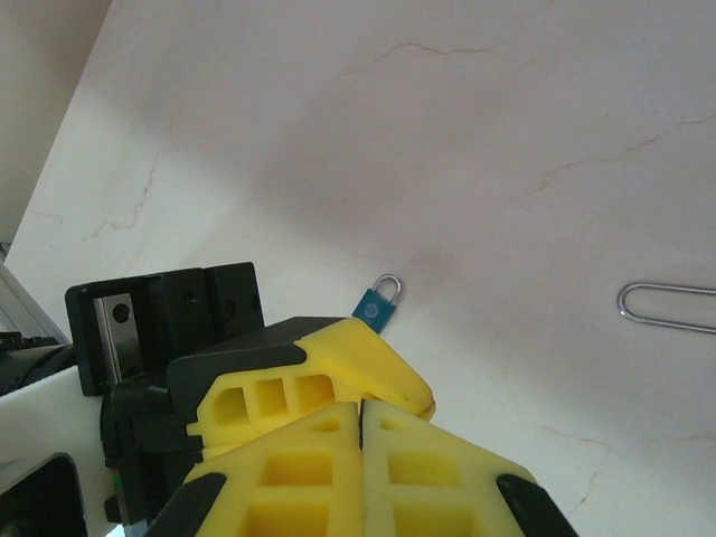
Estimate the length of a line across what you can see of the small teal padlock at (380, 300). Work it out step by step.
Physical size ≈ 2.4 cm
Opposite edges: (366, 291), (394, 309)
Apparent size = √((394 − 366)² + (309 − 291)²) = 33 px
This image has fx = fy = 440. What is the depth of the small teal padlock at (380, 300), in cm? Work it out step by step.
Depth = focal length × physical size ÷ apparent size = 440 × 2.4 ÷ 33 = 32.0 cm
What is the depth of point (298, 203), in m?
0.366
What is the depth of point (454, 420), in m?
0.289
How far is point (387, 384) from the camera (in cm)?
11.7
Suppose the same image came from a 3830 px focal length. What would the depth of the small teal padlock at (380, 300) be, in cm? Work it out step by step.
Depth = focal length × physical size ÷ apparent size = 3830 × 2.4 ÷ 33 = 278.5 cm
